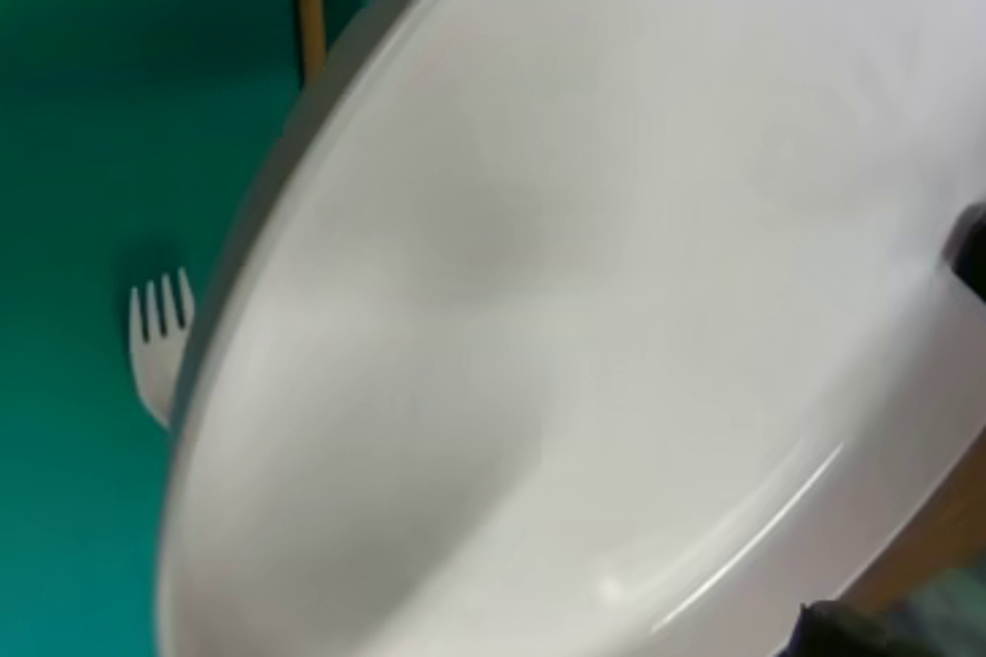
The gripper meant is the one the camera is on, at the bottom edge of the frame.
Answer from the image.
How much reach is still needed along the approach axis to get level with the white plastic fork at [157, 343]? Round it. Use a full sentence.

Moving straight along its axis, the tool tip reaches the level of the white plastic fork at [157, 343] after 0.17 m.

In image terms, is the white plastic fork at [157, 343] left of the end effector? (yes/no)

yes

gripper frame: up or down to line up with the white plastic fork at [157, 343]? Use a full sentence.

In gripper coordinates, the vertical direction toward the white plastic fork at [157, 343] is down.

